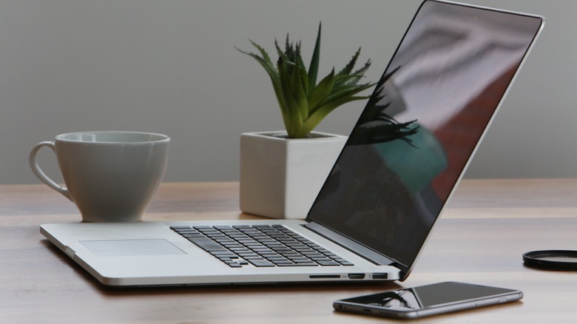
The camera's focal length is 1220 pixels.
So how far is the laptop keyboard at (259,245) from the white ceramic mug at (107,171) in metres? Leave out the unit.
0.198
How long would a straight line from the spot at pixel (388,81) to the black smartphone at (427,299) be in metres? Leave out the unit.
0.303
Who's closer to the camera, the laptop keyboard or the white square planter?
laptop keyboard
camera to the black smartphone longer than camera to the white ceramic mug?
no
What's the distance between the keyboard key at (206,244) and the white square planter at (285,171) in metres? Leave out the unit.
0.202
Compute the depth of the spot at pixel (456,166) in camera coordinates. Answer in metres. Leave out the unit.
0.921
